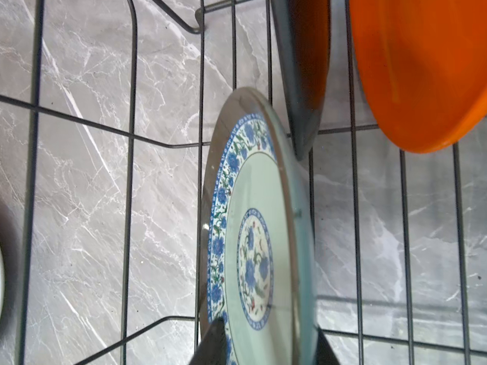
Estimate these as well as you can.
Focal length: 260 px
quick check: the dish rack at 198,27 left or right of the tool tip left
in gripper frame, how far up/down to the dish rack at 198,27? 10.2cm up
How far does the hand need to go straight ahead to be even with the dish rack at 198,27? approximately 19.4cm
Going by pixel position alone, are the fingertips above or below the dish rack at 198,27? below
